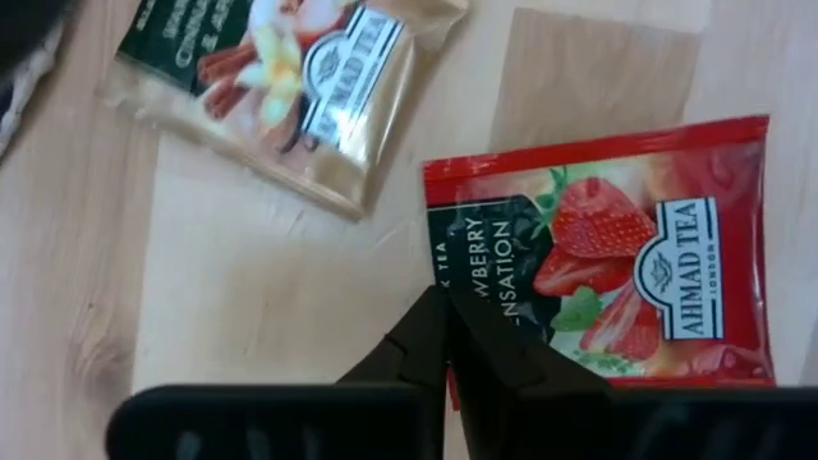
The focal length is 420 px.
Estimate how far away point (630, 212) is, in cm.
8.8
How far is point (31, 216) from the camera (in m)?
0.103
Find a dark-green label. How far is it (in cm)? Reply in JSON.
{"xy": [490, 253], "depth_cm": 9.4}
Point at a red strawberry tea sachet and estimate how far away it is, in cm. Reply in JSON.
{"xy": [594, 231], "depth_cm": 9.0}
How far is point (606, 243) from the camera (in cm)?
9.0
